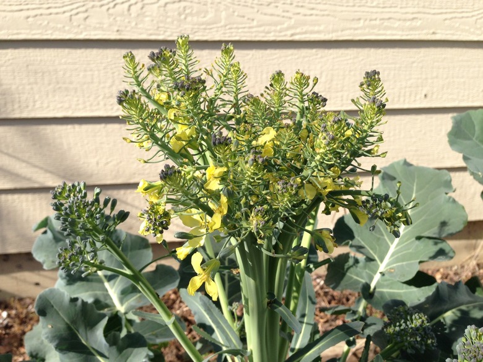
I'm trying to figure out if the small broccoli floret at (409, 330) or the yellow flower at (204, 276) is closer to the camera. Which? the yellow flower
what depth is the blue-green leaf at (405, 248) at around 61.8 cm
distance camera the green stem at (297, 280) around 53.4 cm
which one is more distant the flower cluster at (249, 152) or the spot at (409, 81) the spot at (409, 81)
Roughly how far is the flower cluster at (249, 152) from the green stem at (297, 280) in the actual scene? around 16.2 cm
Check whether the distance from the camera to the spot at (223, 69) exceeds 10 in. yes
